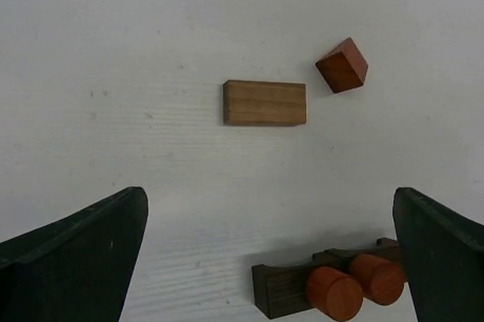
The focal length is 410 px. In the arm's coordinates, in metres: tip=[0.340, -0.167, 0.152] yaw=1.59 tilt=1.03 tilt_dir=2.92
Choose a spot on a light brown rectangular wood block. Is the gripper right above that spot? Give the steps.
Light brown rectangular wood block: pixel (253, 102)
Going straight down, the gripper lands at: (193, 210)
Error right in the picture ≈ 0.036 m
Error up in the picture ≈ 0.076 m
Picture right, in the arm's axes = (cos(yaw), sin(yaw)) = (cos(1.59), sin(1.59)) = (-0.019, 1.000)
Picture up, in the arm's axes = (-sin(yaw), cos(yaw)) = (-1.000, -0.019)
Move = error right × picture right + error up × picture up = 0.036 × (-0.019, 1.000) + 0.076 × (-1.000, -0.019) = (-0.077, 0.035) m
New position = tip + move = (0.340, -0.167) + (-0.077, 0.035) = (0.263, -0.132) m
Length of the move = √((-0.077)² + 0.035²) = 0.085 m
Lined up (within 0.02 m)? 0.085 ≥ 0.02, so no
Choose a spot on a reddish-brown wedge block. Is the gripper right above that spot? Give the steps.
Reddish-brown wedge block: pixel (343, 67)
Going straight down, the gripper lands at: (193, 210)
Error right in the picture ≈ 0.105 m
Error up in the picture ≈ 0.108 m
Picture right, in the arm's axes = (cos(yaw), sin(yaw)) = (cos(1.59), sin(1.59)) = (-0.019, 1.000)
Picture up, in the arm's axes = (-sin(yaw), cos(yaw)) = (-1.000, -0.019)
Move = error right × picture right + error up × picture up = 0.105 × (-0.019, 1.000) + 0.108 × (-1.000, -0.019) = (-0.110, 0.103) m
New position = tip + move = (0.340, -0.167) + (-0.110, 0.103) = (0.230, -0.064) m
Length of the move = √((-0.110)² + 0.103²) = 0.151 m
Lined up (within 0.02 m)? 0.151 ≥ 0.02, so no
